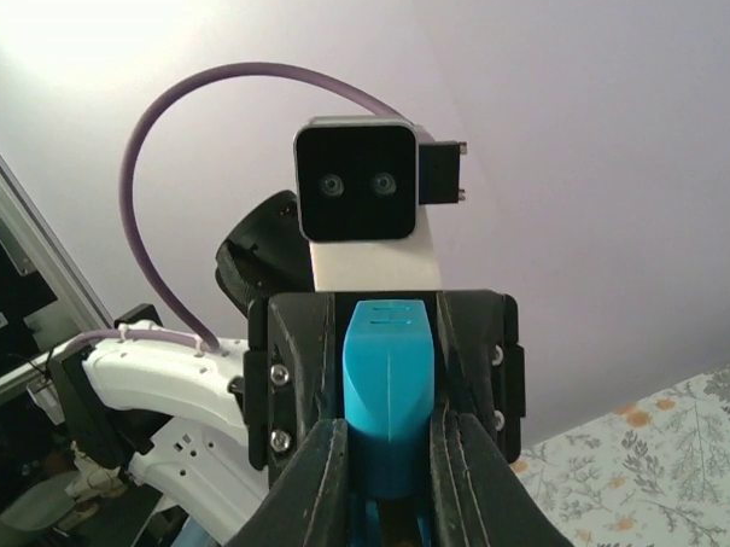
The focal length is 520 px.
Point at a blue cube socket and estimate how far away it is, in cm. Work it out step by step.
Pixel: (390, 344)
Edges: (344, 399), (433, 399)
Span in the image = 433 - 344 = 89 px
Actual span ≈ 1.5 cm
Distance from the camera = focal length * actual span / span in the image = 520 * 1.5 / 89 = 8.8 cm
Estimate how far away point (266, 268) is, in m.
0.258
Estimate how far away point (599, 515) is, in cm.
56.3
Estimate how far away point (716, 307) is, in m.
0.712
